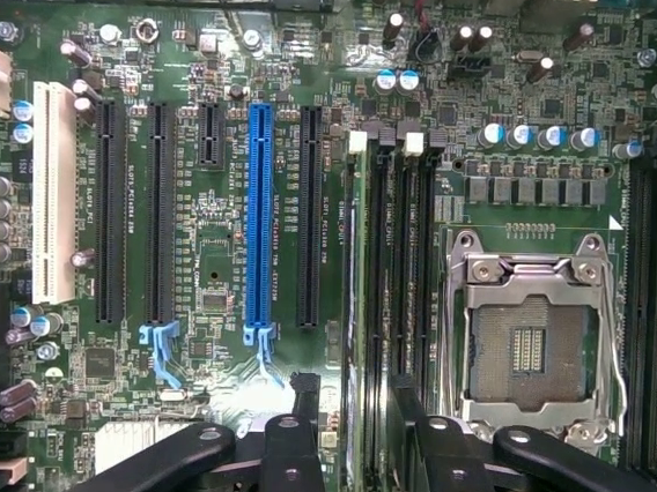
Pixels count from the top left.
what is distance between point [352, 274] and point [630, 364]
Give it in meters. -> 0.128
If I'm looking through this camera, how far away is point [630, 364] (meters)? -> 0.194
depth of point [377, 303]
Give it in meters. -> 0.192
